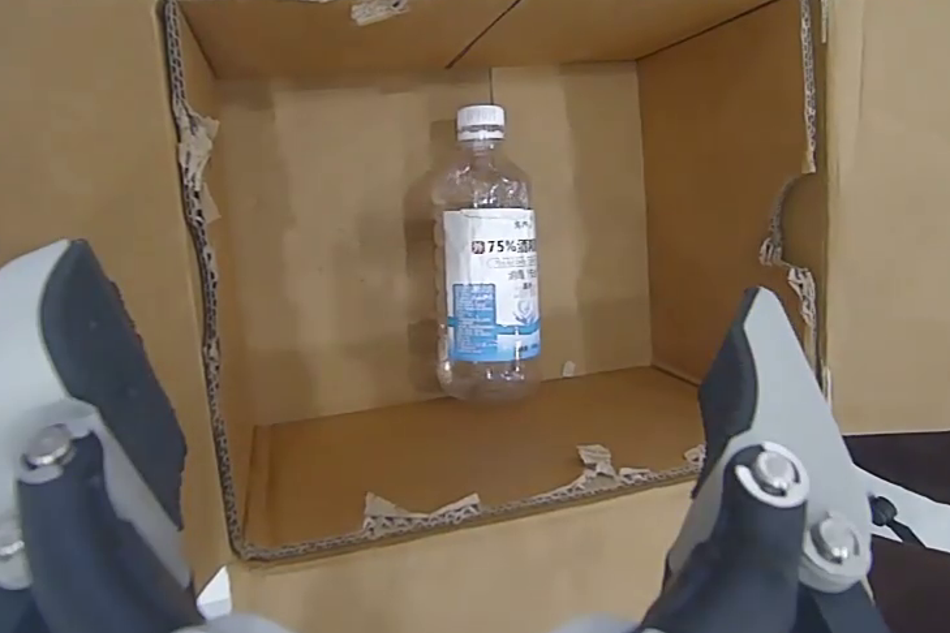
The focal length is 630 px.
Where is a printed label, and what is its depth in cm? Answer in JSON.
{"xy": [490, 254], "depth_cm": 36.8}
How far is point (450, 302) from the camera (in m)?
0.378
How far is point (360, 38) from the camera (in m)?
0.313
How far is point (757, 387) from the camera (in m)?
0.098
